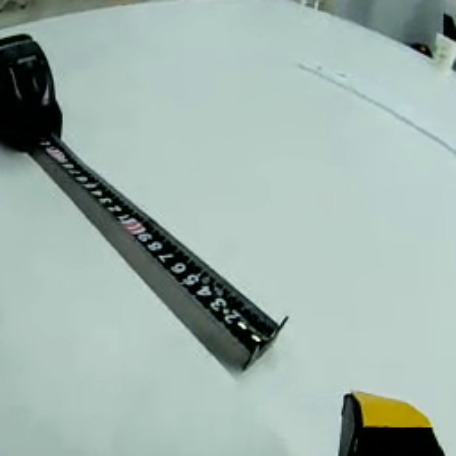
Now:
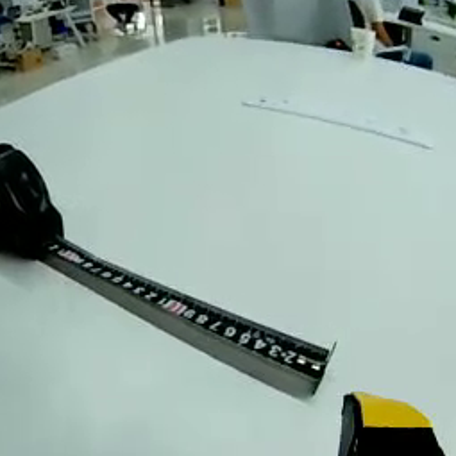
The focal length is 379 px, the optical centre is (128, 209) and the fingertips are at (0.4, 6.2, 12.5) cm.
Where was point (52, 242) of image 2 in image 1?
[46, 138]
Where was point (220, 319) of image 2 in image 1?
[174, 252]
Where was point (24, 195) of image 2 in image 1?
[25, 83]
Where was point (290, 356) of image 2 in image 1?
[232, 316]
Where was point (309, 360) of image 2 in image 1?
[251, 328]
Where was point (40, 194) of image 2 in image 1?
[43, 86]
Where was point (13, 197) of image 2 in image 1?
[14, 83]
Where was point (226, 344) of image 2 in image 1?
[169, 279]
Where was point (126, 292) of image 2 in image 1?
[93, 200]
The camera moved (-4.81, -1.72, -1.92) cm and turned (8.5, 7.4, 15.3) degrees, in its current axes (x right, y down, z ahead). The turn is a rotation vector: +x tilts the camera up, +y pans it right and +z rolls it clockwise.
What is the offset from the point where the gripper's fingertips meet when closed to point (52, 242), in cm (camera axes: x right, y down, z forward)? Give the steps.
Match in image 1: (46, 138)
Lens distortion: small
With the camera's turn undone = (46, 138) rotated by (-8.5, -7.4, -15.3) degrees = (-14, 224)
Shift in x = -14 - 52 = -66 px
Pixels from centre = -14 - 128 = -142 px
Depth = (focal length * move right - pixels from centre * move ahead) / shift = (379 * (-4.81) - (-142) * (-1.92)) / (-66) = (-1822.99 - 272.64) / (-66) = -2095.63 / (-66) = 31.8 cm
Right of the camera = (x - centre x) * depth / focal length = (52 - 128) * 31.8 / 379 = -6.4 cm
Down from the camera = (y - centre y) * depth / focal length = (242 - 209) * 31.8 / 379 = 2.8 cm
Offset = (right, down, depth) - fingertips = (-6.4, 2.8, 31.8) - (0.4, 6.2, 12.5) = (-6.8, -3.4, 19.3) cm
Between the fingers? no
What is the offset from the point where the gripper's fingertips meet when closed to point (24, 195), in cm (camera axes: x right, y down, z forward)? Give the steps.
Match in image 1: (25, 83)
Lens distortion: too large to triangulate
Estimated depth ≈ 28.9 cm
Right of the camera ≈ -8.2 cm
Down from the camera ≈ -1.1 cm
Offset = (right, down, depth) - fingertips = (-8.2, -1.1, 28.9) - (0.4, 6.2, 12.5) = (-8.6, -7.3, 16.4) cm
Between the fingers? no
